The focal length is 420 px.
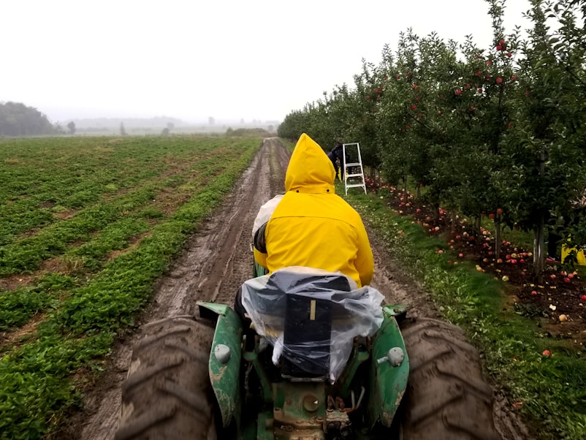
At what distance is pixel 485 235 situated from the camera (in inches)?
382

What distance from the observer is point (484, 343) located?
5.48m

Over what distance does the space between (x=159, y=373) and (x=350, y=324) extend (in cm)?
112

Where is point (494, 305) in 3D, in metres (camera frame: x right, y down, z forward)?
(3.08, 1.31, 6.42)

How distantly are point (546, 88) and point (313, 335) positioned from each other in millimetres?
5405

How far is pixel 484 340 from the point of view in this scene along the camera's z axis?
553 cm

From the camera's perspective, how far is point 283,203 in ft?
9.84

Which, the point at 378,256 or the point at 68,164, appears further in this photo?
the point at 68,164

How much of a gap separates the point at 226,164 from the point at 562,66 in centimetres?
2366

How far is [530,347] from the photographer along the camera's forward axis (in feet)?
17.0

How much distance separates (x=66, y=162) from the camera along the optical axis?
26.0 metres

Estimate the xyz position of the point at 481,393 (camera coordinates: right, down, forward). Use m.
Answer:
(1.07, 0.99, 2.40)

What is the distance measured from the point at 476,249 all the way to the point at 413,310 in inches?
121

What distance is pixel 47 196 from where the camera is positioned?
1510cm

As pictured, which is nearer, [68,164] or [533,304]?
[533,304]

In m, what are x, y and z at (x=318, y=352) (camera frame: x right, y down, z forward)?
(0.14, 0.73, 2.34)

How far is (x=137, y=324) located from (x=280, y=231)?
425 centimetres

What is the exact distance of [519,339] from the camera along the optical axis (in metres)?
5.41

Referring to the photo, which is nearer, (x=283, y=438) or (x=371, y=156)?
(x=283, y=438)

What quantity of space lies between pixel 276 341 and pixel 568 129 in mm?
4499

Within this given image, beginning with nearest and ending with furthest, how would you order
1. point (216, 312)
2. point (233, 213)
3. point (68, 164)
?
1. point (216, 312)
2. point (233, 213)
3. point (68, 164)

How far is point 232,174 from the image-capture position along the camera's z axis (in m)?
21.7

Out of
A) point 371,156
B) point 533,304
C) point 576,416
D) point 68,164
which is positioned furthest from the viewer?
point 68,164
